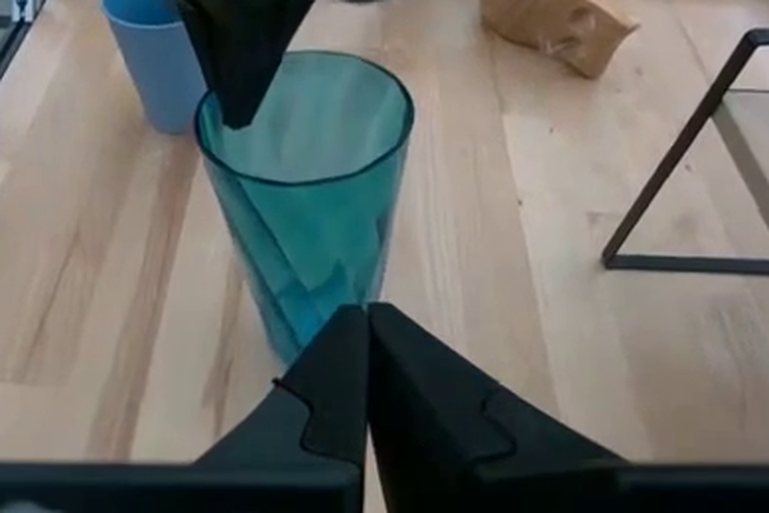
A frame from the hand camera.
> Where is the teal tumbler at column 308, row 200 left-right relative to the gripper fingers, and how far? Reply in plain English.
The left/right gap between the gripper fingers and the teal tumbler at column 308, row 200 measures 0.8 cm left.
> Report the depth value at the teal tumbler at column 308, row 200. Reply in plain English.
In camera coordinates, the teal tumbler at column 308, row 200 has a depth of 23.6 cm.
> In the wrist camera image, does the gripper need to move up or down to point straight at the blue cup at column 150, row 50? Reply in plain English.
To point right at the blue cup at column 150, row 50, the image-frame shift for the gripper is up.
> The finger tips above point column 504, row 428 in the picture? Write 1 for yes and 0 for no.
1.
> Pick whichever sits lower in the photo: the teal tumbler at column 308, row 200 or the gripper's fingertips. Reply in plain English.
The gripper's fingertips are lower in the photo.
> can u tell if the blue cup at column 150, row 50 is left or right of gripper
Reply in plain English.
To line up with the blue cup at column 150, row 50, the gripper must shift left.
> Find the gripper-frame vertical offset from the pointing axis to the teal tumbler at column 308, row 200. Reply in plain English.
The up/down offset of the teal tumbler at column 308, row 200 from the tool axis, in gripper coordinates, is 2.1 cm down.
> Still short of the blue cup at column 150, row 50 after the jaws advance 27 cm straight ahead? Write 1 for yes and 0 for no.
1
